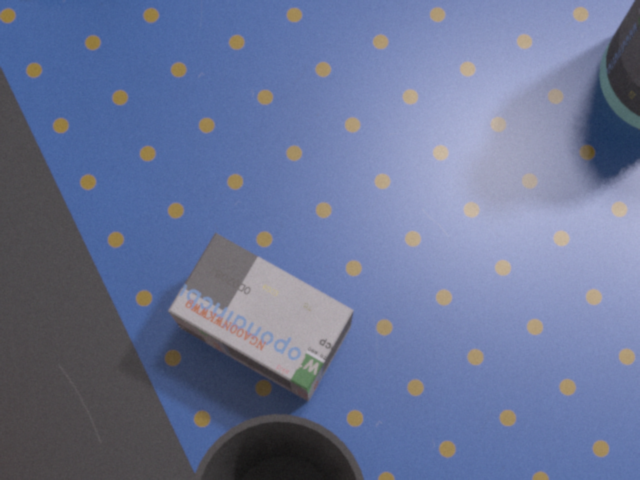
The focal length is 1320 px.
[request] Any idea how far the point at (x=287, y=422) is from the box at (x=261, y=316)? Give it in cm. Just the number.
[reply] 5.3
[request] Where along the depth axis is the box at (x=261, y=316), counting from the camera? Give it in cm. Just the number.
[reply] 57.6
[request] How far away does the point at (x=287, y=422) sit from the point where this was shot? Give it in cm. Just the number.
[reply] 54.7
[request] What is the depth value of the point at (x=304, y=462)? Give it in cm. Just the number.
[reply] 61.3
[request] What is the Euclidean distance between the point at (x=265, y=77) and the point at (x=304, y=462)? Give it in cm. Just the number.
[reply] 19.0
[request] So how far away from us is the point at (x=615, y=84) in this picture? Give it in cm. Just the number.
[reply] 63.2
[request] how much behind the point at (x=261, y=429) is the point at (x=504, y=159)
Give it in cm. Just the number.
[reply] 9.2
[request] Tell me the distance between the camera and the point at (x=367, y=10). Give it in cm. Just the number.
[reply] 66.4
